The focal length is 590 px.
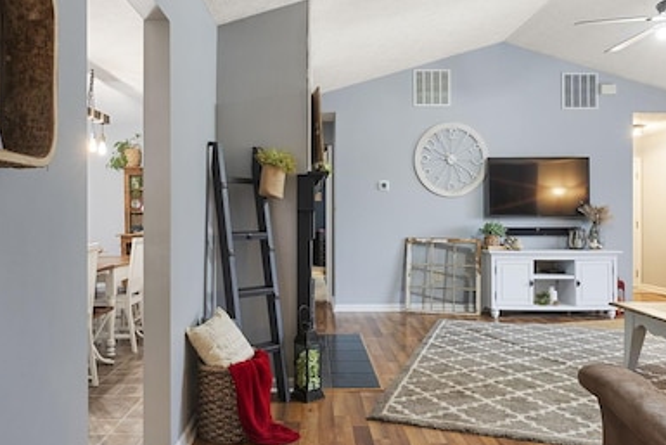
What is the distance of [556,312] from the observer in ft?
21.9

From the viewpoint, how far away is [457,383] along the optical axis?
3973mm

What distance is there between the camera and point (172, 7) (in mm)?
2547

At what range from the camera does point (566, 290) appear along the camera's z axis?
264 inches

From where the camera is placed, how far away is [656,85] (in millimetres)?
7003

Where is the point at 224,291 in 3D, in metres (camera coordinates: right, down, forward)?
(-0.66, 0.42, 3.55)

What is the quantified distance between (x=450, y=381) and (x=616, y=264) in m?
3.60

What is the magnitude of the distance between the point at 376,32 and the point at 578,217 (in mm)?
3452

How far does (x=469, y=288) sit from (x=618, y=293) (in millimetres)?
1702

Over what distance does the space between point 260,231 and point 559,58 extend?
4.94m

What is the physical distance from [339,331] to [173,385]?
3303 mm

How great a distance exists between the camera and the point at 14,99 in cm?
110

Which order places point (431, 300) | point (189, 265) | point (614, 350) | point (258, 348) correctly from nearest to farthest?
point (189, 265), point (258, 348), point (614, 350), point (431, 300)

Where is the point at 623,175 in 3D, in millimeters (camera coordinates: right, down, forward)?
(3357, -543, 6950)

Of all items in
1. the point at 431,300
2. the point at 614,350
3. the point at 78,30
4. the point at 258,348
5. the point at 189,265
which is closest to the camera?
the point at 78,30

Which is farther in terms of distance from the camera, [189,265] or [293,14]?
[293,14]

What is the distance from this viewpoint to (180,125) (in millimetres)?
2741

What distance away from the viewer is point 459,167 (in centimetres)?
695

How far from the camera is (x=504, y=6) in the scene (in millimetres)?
5502

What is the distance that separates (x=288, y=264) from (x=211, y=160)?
875 mm

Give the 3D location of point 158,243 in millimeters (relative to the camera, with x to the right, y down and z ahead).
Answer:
(-779, 92, 2597)

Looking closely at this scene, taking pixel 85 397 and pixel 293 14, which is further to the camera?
pixel 293 14

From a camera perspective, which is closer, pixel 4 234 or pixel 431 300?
pixel 4 234
